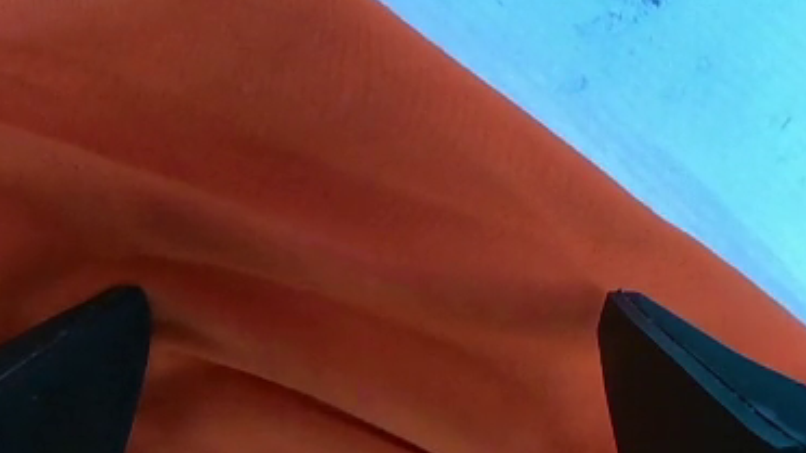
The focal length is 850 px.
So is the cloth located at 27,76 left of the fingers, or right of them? left
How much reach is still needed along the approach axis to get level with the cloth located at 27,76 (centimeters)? 2.1
